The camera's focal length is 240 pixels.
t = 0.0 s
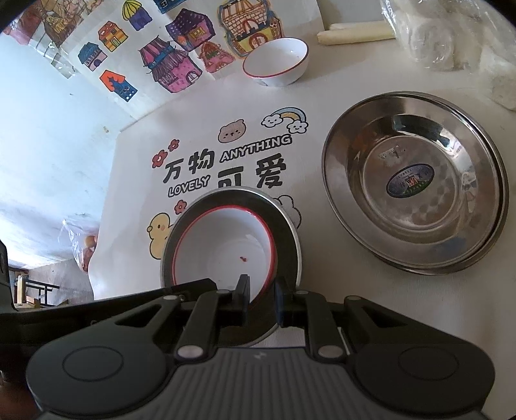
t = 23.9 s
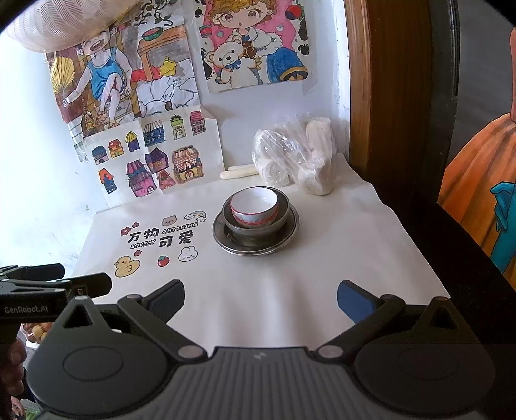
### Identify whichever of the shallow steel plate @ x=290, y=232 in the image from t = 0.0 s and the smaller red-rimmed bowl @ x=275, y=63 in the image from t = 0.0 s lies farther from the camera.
The smaller red-rimmed bowl

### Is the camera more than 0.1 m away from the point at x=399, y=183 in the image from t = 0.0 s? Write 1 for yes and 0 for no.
1

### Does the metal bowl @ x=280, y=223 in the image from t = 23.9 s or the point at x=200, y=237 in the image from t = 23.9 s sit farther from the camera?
The point at x=200, y=237 in the image from t = 23.9 s

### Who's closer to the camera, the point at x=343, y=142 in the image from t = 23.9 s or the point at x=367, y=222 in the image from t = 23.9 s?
The point at x=367, y=222 in the image from t = 23.9 s

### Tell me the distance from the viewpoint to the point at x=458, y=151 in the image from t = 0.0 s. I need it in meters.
0.154 m

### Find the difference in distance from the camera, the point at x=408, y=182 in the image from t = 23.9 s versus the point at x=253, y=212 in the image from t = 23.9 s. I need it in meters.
0.219 m

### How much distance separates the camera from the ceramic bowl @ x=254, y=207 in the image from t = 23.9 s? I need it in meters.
0.444 m

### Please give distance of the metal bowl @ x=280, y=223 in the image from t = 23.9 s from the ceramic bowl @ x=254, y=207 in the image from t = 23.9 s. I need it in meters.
0.059 m

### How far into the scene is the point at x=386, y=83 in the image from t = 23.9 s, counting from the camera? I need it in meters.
0.438 m

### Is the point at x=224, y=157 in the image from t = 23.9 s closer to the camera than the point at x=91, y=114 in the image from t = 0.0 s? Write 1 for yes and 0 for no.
0

